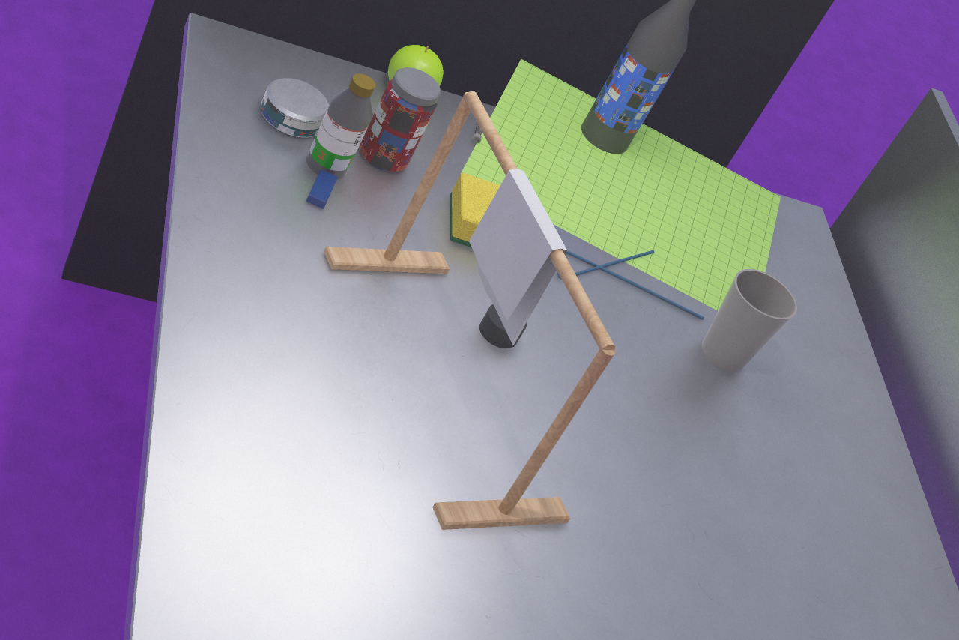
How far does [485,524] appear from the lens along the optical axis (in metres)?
1.754

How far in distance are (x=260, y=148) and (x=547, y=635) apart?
2.449 ft

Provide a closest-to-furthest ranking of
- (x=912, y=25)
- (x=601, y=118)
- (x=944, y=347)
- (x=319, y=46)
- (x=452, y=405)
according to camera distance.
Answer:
(x=452, y=405) < (x=944, y=347) < (x=601, y=118) < (x=319, y=46) < (x=912, y=25)

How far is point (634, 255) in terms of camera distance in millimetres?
2235

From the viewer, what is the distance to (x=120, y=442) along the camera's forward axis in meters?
2.763

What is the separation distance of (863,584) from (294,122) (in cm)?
90.1

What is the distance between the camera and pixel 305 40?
267.6cm

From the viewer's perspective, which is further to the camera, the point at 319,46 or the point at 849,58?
the point at 849,58

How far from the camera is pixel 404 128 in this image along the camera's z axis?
6.882 feet

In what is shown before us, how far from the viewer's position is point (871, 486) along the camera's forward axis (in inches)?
82.30

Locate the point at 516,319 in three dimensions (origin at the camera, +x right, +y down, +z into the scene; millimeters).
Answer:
(40, 0, 1786)

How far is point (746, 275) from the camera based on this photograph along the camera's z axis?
2.123m

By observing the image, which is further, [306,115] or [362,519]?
[306,115]

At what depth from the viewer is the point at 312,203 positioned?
2036mm

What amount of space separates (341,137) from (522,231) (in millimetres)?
398

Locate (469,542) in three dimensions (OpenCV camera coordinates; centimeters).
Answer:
(-1.1, 23.3, 173.7)

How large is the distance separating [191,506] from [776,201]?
120.3cm
